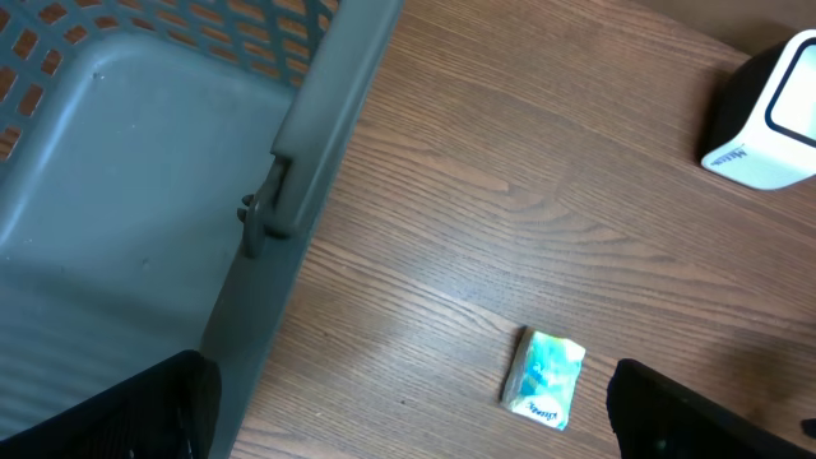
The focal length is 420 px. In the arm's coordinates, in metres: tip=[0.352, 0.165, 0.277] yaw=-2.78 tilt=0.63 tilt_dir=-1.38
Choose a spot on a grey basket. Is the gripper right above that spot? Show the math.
Grey basket: at (160, 88)
Where the gripper would land: (367, 317)
Offset right in the picture ≈ -0.197 m
Offset up in the picture ≈ 0.205 m
Picture right, in the arm's axes = (cos(yaw), sin(yaw)) = (cos(-2.78), sin(-2.78)) = (-0.935, -0.354)
Picture up, in the arm's axes = (-sin(yaw), cos(yaw)) = (0.354, -0.935)
Move = offset right · picture right + offset up · picture up = -0.197 · (-0.935, -0.354) + 0.205 · (0.354, -0.935) = (0.257, -0.122) m
New position = tip + move = (0.352, 0.165) + (0.257, -0.122) = (0.609, 0.043) m
Length of the move = √(0.257² + (-0.122)²) = 0.284 m
Lined up (within 0.02 m)? 0.284 ≥ 0.02, so no
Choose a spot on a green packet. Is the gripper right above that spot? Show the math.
Green packet: at (545, 370)
Where the gripper would land: (367, 317)
Offset right in the picture ≈ 0.151 m
Offset up in the picture ≈ -0.041 m
Picture right, in the arm's axes = (cos(yaw), sin(yaw)) = (cos(-2.78), sin(-2.78)) = (-0.935, -0.354)
Picture up, in the arm's axes = (-sin(yaw), cos(yaw)) = (0.354, -0.935)
Move = offset right · picture right + offset up · picture up = 0.151 · (-0.935, -0.354) + (-0.041) · (0.354, -0.935) = (-0.156, -0.015) m
New position = tip + move = (0.352, 0.165) + (-0.156, -0.015) = (0.196, 0.150) m
Length of the move = √((-0.156)² + (-0.015)²) = 0.157 m
Lined up (within 0.02 m)? 0.157 ≥ 0.02, so no
